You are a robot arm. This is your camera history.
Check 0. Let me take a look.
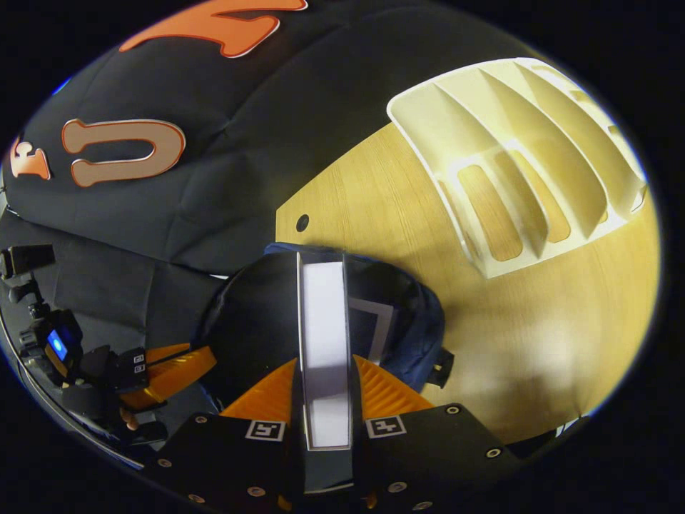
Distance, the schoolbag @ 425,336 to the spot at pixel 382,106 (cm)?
51.0 cm
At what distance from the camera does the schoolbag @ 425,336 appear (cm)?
28.9 cm
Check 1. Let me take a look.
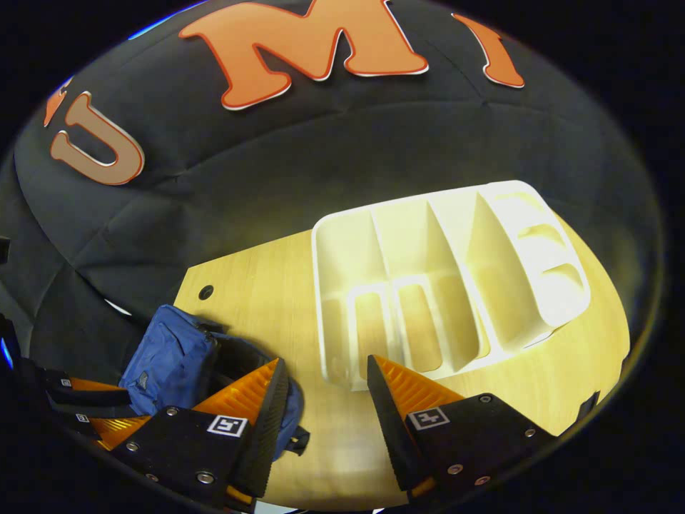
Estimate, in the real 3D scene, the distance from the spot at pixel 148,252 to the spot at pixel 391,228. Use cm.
61.5 cm
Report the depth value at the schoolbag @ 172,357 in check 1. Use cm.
27.9 cm
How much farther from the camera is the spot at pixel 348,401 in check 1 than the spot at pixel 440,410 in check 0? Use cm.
21.6 cm
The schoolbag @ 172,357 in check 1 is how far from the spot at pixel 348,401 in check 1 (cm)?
31.1 cm
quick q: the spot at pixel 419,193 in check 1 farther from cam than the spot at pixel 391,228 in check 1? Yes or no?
yes
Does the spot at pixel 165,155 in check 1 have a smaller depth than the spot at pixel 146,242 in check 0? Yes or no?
yes
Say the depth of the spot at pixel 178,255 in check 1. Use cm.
53.1 cm
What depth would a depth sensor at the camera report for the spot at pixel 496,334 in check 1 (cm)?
28.8 cm
